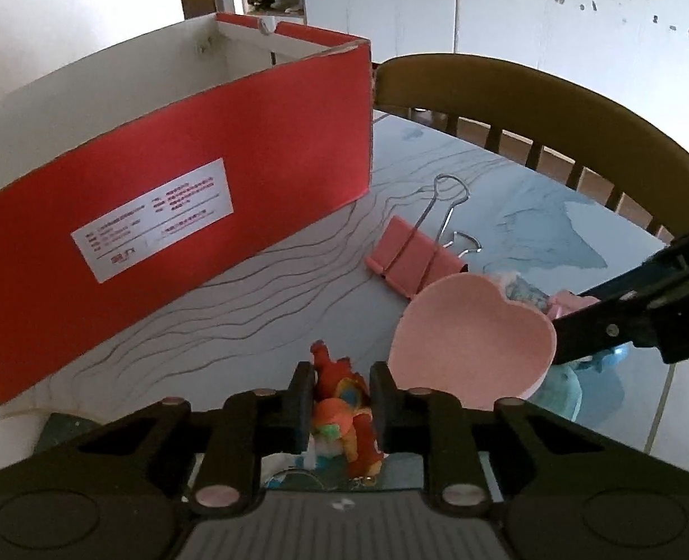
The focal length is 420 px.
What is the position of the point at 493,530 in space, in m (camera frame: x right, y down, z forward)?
(0.021, 0.035, 0.048)

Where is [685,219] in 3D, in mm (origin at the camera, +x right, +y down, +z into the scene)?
(294, -50, 271)

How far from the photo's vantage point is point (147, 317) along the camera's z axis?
0.206 metres

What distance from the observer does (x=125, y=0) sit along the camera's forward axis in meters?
0.775

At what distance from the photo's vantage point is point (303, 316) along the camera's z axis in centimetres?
20.4

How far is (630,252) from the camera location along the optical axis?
224mm

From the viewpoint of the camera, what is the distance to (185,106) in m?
0.150

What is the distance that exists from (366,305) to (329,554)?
163mm

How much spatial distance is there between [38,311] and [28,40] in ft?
3.129

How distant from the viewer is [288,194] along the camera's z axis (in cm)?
22.3

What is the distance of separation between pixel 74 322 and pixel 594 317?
8.87 inches

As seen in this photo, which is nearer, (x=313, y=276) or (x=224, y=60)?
(x=313, y=276)

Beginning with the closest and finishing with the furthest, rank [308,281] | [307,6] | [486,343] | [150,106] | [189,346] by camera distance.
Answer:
[486,343] < [189,346] < [308,281] < [150,106] < [307,6]

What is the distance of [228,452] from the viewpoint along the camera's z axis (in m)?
0.070

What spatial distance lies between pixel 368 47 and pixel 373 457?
0.188 meters

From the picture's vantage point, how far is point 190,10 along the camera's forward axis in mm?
2155

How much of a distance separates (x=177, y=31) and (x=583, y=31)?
5.085ft

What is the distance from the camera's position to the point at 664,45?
993 millimetres

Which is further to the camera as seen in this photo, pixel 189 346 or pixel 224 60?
pixel 224 60

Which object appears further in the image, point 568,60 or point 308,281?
point 568,60

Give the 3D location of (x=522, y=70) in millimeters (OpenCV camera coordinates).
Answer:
(181, -211, 362)

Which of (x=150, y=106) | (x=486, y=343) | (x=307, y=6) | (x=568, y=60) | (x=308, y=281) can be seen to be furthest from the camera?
(x=307, y=6)

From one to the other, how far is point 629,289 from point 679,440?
3.10 inches
